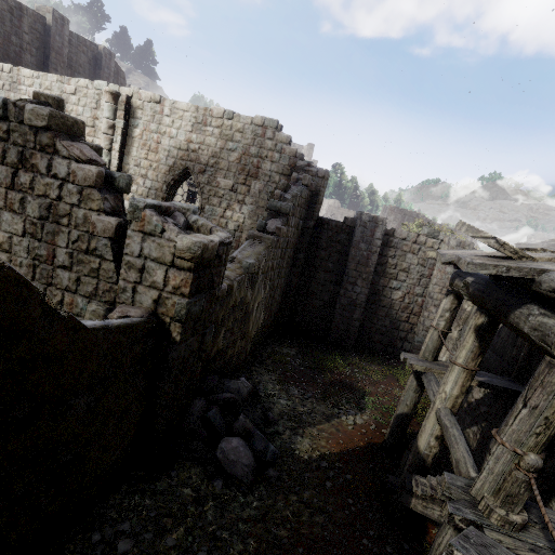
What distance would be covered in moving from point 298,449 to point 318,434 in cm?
97

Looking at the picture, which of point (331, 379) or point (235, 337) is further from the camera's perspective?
point (331, 379)

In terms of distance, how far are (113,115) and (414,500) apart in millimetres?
18436

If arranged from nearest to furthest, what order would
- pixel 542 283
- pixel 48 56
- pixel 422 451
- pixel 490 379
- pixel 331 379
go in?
pixel 542 283, pixel 422 451, pixel 490 379, pixel 331 379, pixel 48 56

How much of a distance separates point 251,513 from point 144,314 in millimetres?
3935

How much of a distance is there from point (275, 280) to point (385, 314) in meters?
6.58

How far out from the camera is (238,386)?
8.79m

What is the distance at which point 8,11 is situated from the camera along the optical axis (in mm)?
21170

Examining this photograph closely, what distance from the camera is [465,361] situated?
558 cm

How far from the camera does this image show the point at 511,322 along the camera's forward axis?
431 centimetres

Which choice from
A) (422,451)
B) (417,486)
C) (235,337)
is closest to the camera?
(417,486)

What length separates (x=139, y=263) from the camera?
6.13 m

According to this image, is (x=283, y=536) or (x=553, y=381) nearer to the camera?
(x=553, y=381)

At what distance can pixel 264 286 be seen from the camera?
1204cm

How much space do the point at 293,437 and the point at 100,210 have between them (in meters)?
6.58

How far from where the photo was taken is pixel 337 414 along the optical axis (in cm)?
987

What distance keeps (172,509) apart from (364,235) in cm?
1286

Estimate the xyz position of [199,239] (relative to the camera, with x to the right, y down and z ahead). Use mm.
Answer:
(-1268, -616, 5864)

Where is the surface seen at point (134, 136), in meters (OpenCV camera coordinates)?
(-6.63, -6.56, 17.06)

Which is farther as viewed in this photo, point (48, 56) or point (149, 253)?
point (48, 56)

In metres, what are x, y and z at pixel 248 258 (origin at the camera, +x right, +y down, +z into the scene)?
(-0.84, -0.57, 10.47)

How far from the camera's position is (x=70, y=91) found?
17561 millimetres

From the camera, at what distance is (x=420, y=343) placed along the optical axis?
16444mm
